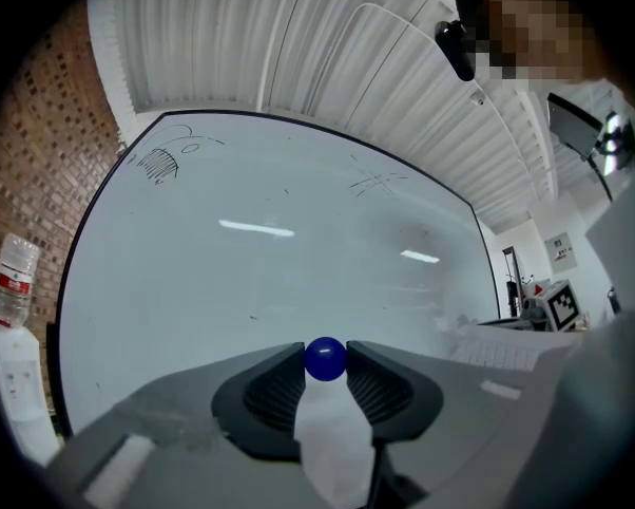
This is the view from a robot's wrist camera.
Relative to the round blue magnet at (326, 359), how far back does the spot at pixel (339, 394) sit?
Approx. 81 mm

From the camera, how far is the spot at pixel (212, 321)?
Approx. 157 mm

Distance of the spot at pixel (379, 192) from camera < 400 mm?
Yes

At what distance from the camera does the spot at pixel (424, 283) appear?
Approx. 290 mm

Is it the spot at pixel (222, 335) or the spot at pixel (352, 151) that's farther from the camera?
The spot at pixel (352, 151)

What is the direct line distance between the spot at pixel (212, 321) and the round blue magnet at (326, 359)?
Approx. 144 mm

Estimate how far from the lens the spot at pixel (301, 357) is.
Approx. 90 mm

